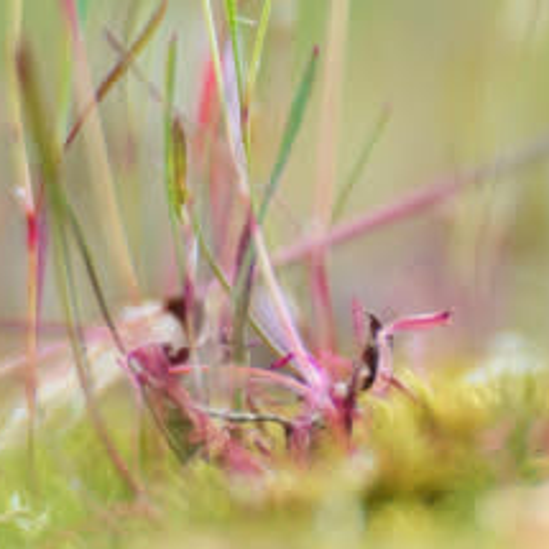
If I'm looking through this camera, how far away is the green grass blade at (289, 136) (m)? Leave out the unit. 0.145
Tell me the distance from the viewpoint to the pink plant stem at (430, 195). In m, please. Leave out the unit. 0.185
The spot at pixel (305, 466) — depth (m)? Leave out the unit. 0.138
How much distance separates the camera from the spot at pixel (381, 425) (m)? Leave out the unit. 0.145
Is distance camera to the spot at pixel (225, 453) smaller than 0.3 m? Yes.
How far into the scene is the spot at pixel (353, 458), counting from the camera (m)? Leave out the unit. 0.138
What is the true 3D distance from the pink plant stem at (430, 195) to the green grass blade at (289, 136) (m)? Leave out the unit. 0.043
